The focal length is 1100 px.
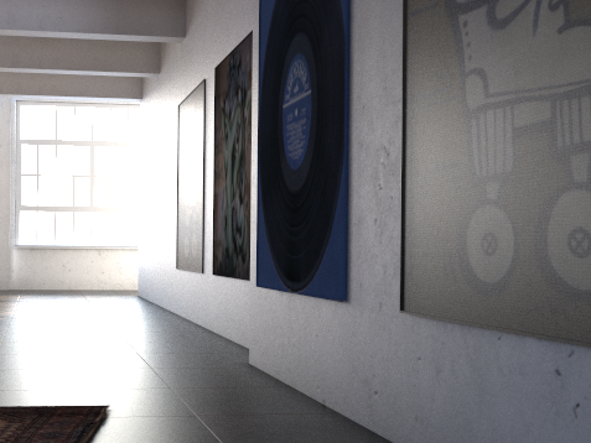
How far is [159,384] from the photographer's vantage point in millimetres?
6774

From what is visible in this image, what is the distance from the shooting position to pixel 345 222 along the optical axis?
5584 mm

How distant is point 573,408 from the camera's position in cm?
325

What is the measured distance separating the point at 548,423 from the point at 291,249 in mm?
3481

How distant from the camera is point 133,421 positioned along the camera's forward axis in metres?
5.30

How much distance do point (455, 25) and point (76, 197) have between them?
60.3 feet

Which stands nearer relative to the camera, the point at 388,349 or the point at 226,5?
the point at 388,349

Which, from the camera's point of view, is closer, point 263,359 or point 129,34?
point 263,359

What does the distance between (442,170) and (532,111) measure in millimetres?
784

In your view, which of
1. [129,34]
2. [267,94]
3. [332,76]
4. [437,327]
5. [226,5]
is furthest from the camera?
[129,34]

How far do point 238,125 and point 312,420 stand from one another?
4.86 m

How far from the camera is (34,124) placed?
71.3ft

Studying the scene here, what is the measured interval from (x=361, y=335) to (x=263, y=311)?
2351 mm

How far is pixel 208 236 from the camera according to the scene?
11.5 meters

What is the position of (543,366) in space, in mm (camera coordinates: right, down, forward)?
(768, 453, 3439)

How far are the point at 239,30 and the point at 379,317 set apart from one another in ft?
17.8

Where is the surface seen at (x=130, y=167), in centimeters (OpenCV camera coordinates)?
(-335, -109, 2214)

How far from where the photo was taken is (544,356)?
11.3 ft

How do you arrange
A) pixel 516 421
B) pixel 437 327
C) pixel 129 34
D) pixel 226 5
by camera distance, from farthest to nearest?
1. pixel 129 34
2. pixel 226 5
3. pixel 437 327
4. pixel 516 421

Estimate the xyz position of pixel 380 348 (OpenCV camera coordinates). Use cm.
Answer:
(39, 58, 503)

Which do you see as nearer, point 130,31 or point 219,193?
point 219,193

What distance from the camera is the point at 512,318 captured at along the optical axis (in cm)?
363

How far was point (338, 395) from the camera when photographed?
571cm
